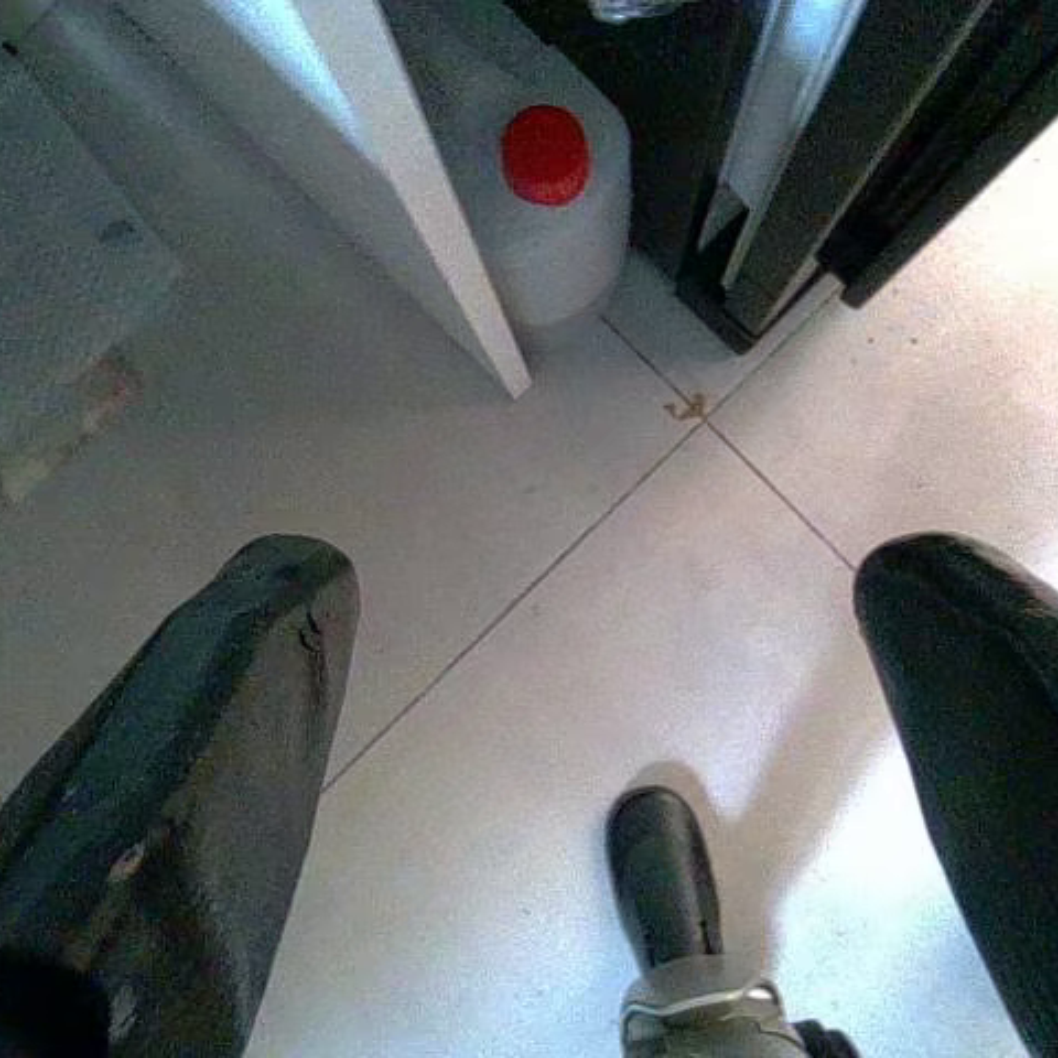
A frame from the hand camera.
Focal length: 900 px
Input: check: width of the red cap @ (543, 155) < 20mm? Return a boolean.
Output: False
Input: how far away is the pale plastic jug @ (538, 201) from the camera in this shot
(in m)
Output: Approximately 0.44m
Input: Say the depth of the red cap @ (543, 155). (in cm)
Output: Approximately 43cm
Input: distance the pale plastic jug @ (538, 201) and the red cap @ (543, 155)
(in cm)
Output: Approximately 2cm
